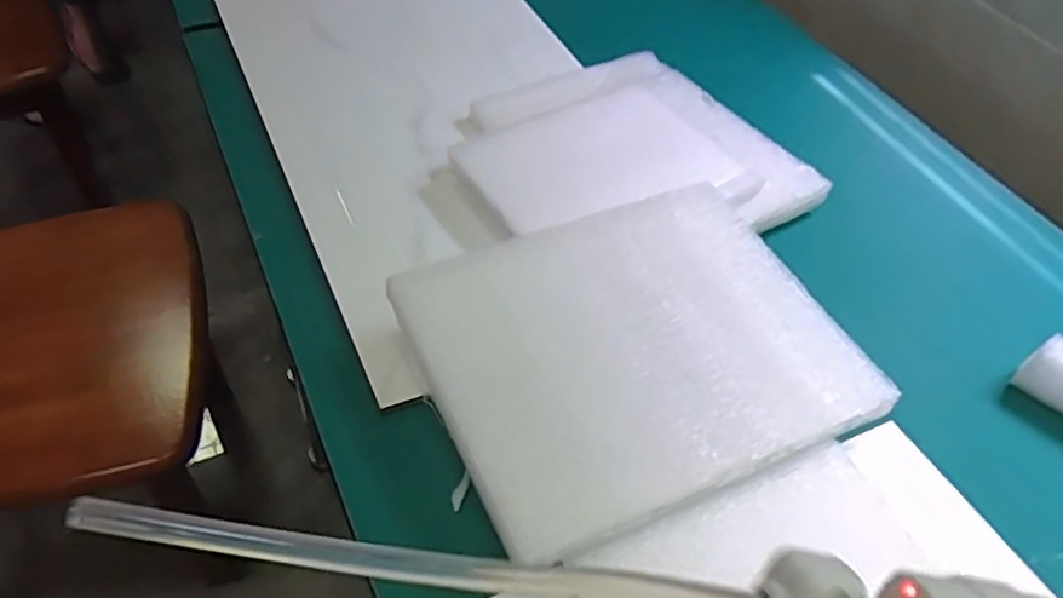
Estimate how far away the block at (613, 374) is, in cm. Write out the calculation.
Edges: (448, 436), (797, 278)
True span ~ 22.4 cm
Span in the image = sqrt((797 - 448)**2 + (436 - 278)**2) = 383 px
Focal length ~ 750 px
Distance = focal length * true span / span in the image = 750 * 22.4 / 383 = 43.9 cm
